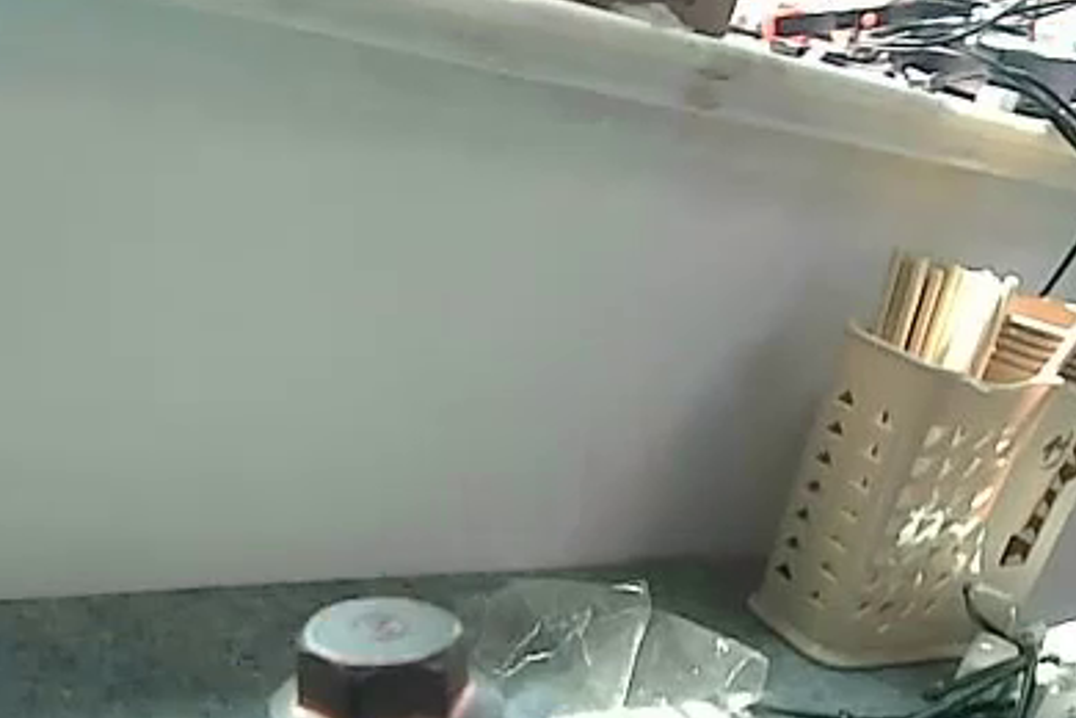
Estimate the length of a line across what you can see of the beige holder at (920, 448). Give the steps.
Physical span ≈ 15.2 cm
Edge pixels: (877, 664), (977, 383)
Span in the image = √((977 - 877)² + (664 - 383)²) = 298 px
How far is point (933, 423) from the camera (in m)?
0.569
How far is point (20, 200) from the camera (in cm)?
44.1
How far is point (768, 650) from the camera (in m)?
0.622
